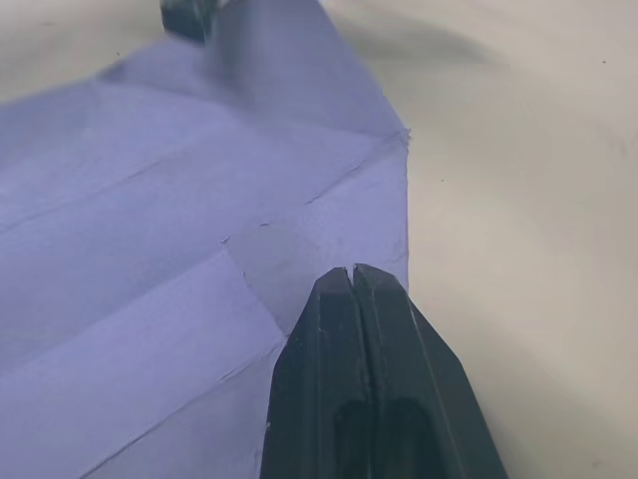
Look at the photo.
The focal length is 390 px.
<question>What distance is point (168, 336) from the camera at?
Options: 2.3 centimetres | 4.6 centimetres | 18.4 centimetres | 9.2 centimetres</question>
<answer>9.2 centimetres</answer>
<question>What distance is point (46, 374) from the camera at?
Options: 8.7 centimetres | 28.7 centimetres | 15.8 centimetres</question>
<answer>8.7 centimetres</answer>
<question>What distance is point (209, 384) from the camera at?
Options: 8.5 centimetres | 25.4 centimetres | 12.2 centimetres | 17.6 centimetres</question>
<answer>8.5 centimetres</answer>
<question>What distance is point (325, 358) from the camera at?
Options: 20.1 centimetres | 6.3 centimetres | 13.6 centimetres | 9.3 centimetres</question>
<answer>6.3 centimetres</answer>
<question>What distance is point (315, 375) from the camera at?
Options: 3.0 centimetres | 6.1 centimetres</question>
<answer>6.1 centimetres</answer>
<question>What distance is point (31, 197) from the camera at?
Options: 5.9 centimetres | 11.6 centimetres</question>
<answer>11.6 centimetres</answer>
